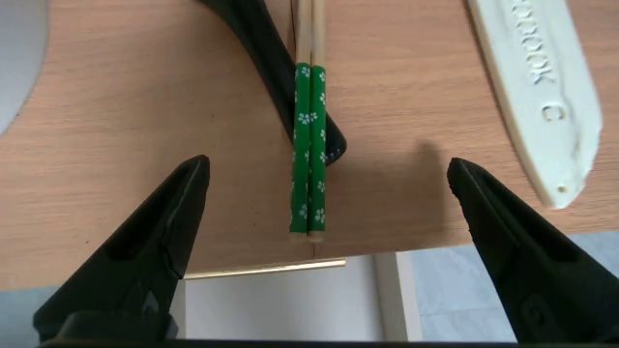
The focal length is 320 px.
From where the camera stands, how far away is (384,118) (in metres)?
0.155

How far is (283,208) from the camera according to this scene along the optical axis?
14.5 cm

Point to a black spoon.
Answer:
[266,58]

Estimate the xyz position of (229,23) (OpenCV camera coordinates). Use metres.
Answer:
(-0.040, -0.078, 0.163)

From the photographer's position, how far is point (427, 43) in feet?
0.535

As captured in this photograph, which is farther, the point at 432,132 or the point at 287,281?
the point at 287,281

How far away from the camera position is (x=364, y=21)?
17.0cm

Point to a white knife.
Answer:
(537, 87)

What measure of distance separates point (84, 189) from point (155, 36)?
0.286 feet

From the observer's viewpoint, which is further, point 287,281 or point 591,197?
point 287,281

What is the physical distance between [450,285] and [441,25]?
0.811 meters

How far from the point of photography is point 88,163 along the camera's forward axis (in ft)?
0.486

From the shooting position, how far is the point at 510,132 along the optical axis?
6.13 inches

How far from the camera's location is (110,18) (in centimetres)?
17.0

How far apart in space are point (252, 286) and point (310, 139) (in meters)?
0.449

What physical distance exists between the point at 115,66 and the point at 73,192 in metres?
0.068

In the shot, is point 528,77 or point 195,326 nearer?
point 528,77

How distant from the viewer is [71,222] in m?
0.141

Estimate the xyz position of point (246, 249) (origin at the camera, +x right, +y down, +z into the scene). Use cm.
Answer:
(-2.7, 3.4, 14.0)
